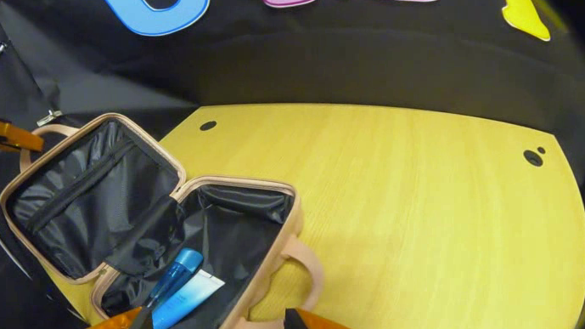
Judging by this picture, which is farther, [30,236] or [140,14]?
[140,14]

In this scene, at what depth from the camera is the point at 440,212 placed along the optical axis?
390 mm

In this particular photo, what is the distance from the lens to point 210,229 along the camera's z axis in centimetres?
46.1

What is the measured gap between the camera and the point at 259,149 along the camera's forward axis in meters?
0.633

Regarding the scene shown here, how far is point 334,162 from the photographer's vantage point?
0.537 meters

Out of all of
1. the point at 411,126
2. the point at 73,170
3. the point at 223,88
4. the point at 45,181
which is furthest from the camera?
the point at 223,88

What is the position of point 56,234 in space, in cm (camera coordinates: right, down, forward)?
(-38.0, 12.3, 30.8)

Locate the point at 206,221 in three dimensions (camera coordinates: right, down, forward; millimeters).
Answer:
(-158, 121, 481)

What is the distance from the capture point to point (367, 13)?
0.464 m

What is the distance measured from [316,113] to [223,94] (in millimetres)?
290

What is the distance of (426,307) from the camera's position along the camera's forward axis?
276 millimetres

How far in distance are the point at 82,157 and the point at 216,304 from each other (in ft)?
1.207

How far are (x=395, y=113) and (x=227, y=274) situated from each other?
55.0cm

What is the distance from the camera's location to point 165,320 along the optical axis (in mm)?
276

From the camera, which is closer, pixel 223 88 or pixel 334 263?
pixel 334 263

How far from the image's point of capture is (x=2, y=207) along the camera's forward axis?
0.783 ft

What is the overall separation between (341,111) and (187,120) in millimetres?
523

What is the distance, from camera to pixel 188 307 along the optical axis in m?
0.304

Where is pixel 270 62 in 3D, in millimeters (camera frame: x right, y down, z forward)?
(-39, -288, 640)

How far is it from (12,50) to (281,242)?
1.193 m

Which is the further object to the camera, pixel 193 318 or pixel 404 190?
pixel 404 190

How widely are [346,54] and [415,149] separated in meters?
0.267

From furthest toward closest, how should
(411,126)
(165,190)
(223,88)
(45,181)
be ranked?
1. (223,88)
2. (411,126)
3. (165,190)
4. (45,181)
